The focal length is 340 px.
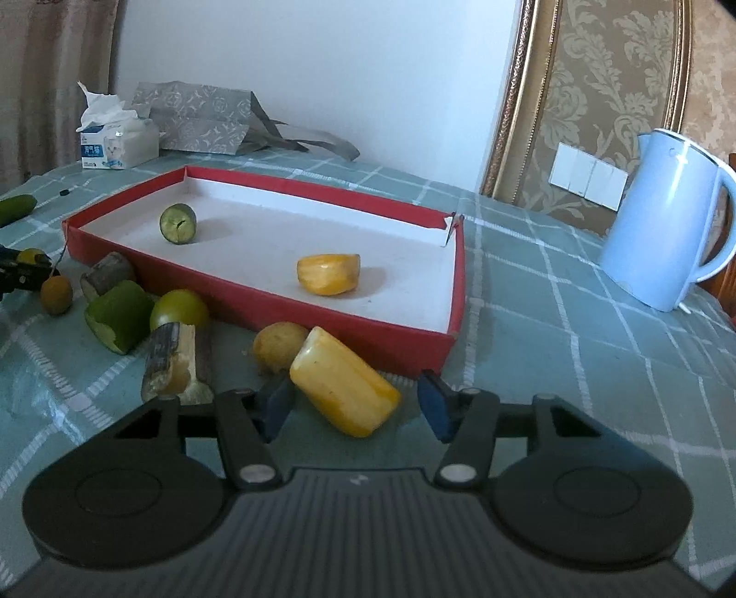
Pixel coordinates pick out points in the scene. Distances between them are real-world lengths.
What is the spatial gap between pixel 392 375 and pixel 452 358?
45 millimetres

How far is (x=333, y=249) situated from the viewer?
295 mm

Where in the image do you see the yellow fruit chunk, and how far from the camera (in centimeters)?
[345, 389], 13.6 centimeters

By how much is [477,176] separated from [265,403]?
0.746 m

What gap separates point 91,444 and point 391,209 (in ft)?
1.048

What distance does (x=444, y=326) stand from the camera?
0.222 m

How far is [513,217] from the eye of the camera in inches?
19.66

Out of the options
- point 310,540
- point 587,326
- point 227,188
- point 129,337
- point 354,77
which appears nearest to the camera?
point 310,540

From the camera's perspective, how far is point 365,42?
63.1cm

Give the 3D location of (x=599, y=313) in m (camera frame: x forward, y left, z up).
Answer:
(0.292, -0.252, -0.022)

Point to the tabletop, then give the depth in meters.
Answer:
(575, 368), 0.212 meters

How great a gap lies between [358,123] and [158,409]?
2.568ft

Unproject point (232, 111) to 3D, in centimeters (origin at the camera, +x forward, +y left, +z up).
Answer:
(49.4, 21.0, 30.3)

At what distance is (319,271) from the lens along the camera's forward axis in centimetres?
22.7

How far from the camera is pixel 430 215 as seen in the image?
329mm

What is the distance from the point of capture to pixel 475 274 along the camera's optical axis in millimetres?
306

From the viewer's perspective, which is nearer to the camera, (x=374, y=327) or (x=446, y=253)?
(x=374, y=327)

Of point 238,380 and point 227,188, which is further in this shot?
point 227,188

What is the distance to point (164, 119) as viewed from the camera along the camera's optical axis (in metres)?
0.502

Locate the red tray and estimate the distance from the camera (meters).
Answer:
(258, 295), 0.181 meters
